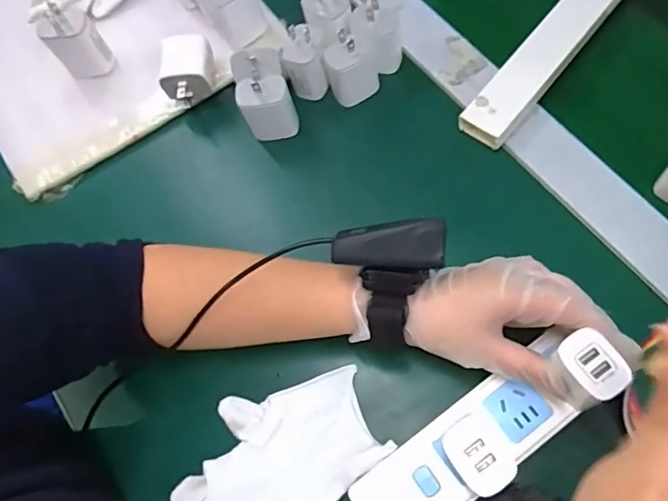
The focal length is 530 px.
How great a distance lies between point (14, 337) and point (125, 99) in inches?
10.31

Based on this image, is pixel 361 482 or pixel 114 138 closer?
pixel 361 482

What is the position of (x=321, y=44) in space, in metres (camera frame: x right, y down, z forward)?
(-0.008, -0.171, 0.456)

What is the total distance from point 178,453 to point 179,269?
0.129 m

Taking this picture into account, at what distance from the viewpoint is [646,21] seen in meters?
0.480

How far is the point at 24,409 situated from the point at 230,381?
0.123 m

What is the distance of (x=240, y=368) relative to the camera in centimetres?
39.4

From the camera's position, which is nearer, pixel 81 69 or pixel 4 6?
pixel 81 69

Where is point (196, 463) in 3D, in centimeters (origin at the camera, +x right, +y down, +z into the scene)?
(-9.4, 14.9, 37.3)

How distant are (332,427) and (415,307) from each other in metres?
0.107

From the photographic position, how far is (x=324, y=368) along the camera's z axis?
1.279 ft

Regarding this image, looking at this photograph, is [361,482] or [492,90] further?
[492,90]

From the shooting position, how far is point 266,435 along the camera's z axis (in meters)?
0.369

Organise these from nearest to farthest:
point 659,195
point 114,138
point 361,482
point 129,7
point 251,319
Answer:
1. point 361,482
2. point 251,319
3. point 659,195
4. point 114,138
5. point 129,7

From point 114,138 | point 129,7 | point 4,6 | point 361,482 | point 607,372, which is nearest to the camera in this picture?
point 607,372

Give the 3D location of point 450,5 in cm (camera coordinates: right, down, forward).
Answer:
(12.8, -26.2, 57.0)

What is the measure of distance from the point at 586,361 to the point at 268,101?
0.309 meters

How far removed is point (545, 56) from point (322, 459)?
36.8 cm

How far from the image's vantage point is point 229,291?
0.351m

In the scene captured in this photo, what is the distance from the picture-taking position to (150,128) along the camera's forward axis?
0.498m

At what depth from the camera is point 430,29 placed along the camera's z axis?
508 millimetres

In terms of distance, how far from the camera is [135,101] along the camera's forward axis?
51.3 cm

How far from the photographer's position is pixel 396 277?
12.72 inches
